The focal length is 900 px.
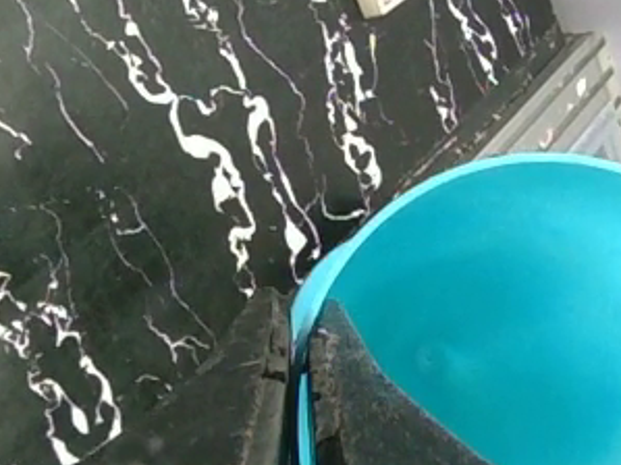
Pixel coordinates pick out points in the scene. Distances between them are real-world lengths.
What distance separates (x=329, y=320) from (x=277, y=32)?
0.41 meters

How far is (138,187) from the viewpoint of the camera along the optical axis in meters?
0.45

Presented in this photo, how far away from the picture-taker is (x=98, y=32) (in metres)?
0.43

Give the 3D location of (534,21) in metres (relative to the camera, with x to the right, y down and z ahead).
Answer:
(0.180, -0.170, 0.716)

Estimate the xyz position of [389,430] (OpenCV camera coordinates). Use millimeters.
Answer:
(8, 19, 88)

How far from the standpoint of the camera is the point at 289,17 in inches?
20.42

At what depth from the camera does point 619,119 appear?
0.82 meters

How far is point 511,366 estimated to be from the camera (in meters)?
0.18

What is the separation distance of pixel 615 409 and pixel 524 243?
3.5cm

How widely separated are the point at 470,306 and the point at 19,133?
11.05 inches

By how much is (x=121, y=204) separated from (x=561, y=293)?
0.31 metres

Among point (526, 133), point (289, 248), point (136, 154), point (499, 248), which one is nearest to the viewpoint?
point (499, 248)

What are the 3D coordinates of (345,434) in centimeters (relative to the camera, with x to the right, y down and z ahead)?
(0.3, 1.9, 8.7)

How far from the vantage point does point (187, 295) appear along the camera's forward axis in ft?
1.54

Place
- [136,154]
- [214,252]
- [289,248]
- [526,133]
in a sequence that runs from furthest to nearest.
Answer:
[526,133]
[289,248]
[214,252]
[136,154]

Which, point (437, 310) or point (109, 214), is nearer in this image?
point (437, 310)

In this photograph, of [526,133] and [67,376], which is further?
[526,133]

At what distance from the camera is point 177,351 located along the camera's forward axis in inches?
18.35

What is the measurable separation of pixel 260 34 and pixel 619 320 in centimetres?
37.5

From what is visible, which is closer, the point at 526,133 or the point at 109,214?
the point at 109,214

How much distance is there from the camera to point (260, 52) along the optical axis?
503 millimetres

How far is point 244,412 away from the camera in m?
0.09

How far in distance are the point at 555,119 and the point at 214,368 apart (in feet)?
2.22
